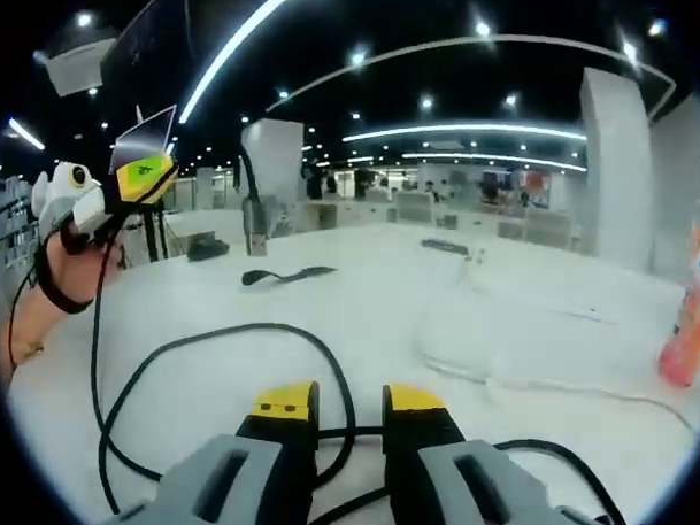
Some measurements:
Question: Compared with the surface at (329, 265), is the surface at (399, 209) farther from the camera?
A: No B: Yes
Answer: B

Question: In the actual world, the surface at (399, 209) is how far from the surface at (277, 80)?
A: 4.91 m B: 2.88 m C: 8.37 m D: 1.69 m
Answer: B

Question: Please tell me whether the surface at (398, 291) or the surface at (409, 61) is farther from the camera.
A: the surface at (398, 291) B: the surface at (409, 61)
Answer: B

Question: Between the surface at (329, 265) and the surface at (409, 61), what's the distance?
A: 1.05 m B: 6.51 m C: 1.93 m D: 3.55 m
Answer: D

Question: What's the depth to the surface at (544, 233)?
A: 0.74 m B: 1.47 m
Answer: B

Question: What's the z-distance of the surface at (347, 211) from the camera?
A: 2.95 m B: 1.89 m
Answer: A

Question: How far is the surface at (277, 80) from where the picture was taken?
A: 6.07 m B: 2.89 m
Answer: B

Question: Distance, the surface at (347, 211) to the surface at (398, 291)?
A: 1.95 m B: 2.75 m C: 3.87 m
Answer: B

